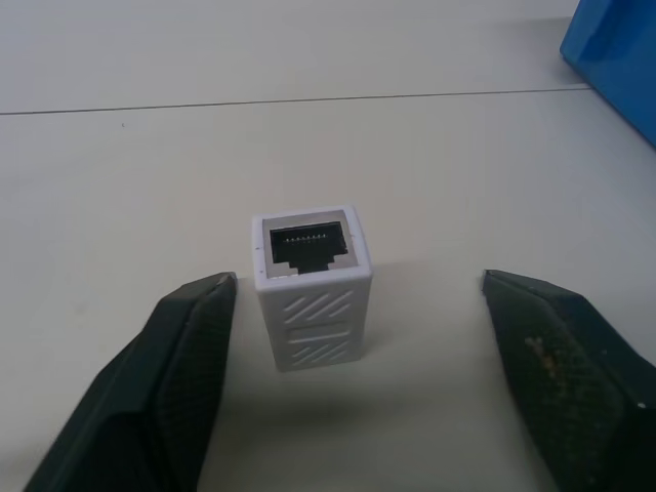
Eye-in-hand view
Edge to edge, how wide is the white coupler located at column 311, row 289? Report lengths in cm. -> 2.2 centimetres
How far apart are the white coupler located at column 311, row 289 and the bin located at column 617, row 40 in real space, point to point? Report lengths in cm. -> 16.5 centimetres
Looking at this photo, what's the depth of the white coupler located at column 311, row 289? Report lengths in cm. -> 7.7 centimetres
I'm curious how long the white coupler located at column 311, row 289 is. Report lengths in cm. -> 3.7 centimetres
